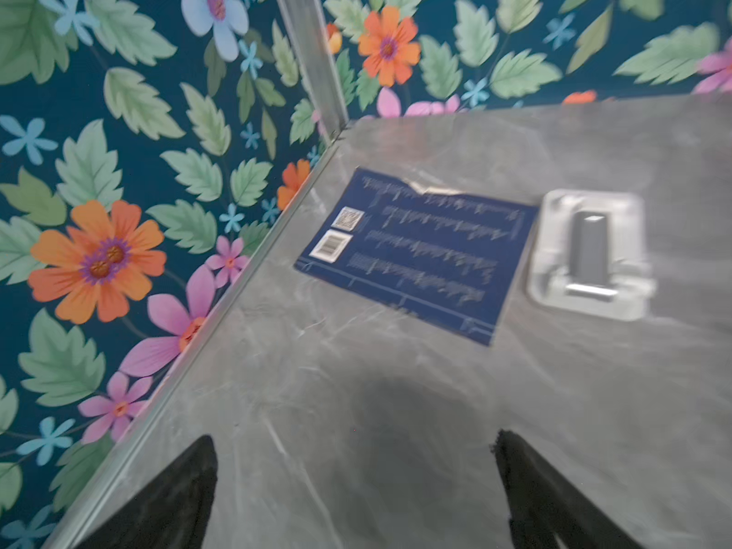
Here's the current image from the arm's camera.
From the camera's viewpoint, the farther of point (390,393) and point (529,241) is point (529,241).
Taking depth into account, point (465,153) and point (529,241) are 0.154 m apart.
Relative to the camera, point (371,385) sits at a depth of 0.214 m.
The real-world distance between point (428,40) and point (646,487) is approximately 0.467 m.
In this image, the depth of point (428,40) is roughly 0.409 m.
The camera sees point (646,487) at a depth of 0.150 m.
